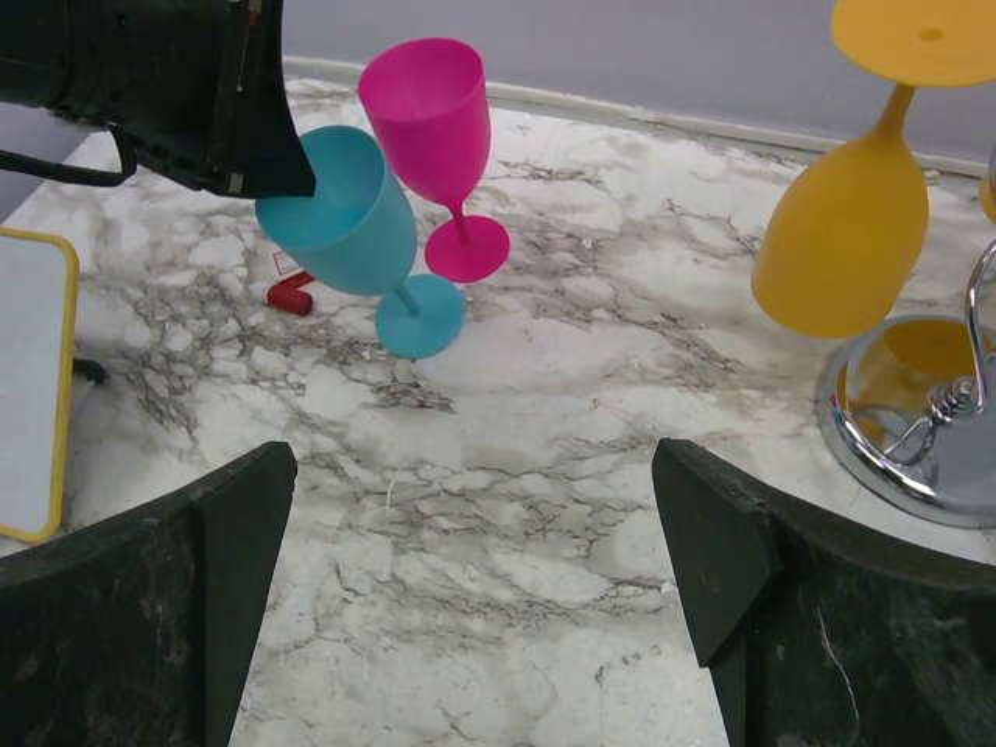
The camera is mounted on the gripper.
Along the gripper's pointing direction, would the red-capped vial at (288,299) lie beyond a 0.17 m advance?
A. Yes
B. No
-> A
For the next grasp on the red-capped vial at (288,299), shift left or shift right?
A. right
B. left
-> B
